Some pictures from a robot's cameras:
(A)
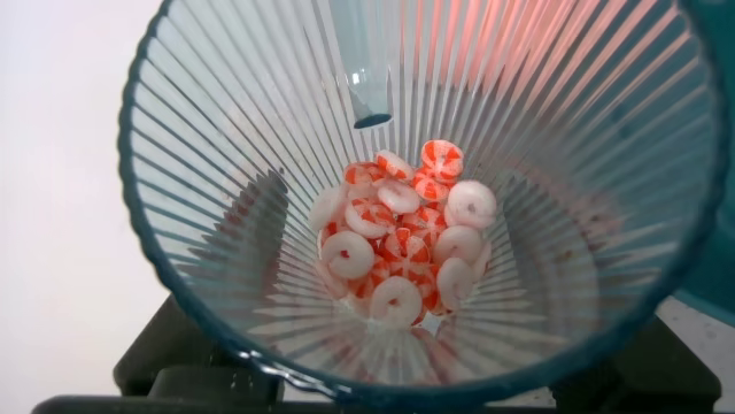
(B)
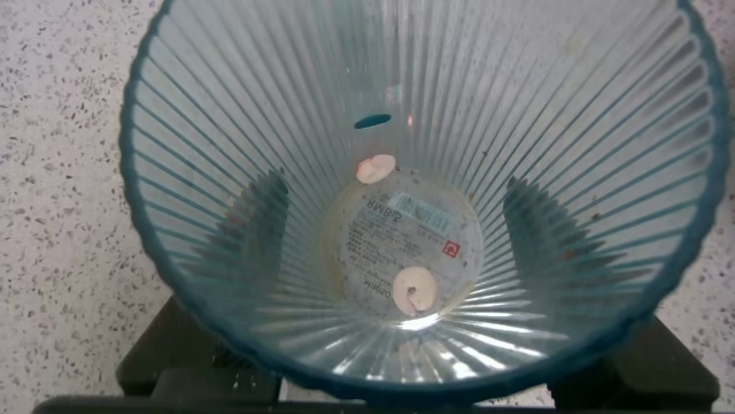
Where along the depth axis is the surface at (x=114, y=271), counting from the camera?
roughly 19.6 centimetres
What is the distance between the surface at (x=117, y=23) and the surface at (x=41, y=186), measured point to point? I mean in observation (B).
roughly 10.3 centimetres
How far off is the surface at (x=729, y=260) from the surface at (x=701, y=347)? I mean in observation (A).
roughly 5.2 centimetres
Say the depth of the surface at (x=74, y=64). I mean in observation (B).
roughly 21.4 centimetres
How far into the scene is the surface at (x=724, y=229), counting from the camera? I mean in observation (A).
roughly 20.4 centimetres
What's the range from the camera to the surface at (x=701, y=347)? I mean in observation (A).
roughly 20.9 centimetres
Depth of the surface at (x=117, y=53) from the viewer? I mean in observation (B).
roughly 21.4 centimetres
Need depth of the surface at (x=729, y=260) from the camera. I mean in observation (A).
roughly 20.1 centimetres
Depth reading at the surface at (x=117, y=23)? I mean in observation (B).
roughly 21.7 centimetres
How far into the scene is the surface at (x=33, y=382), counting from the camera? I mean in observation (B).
roughly 19.0 centimetres
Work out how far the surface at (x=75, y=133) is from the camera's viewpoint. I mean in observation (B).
roughly 20.8 centimetres
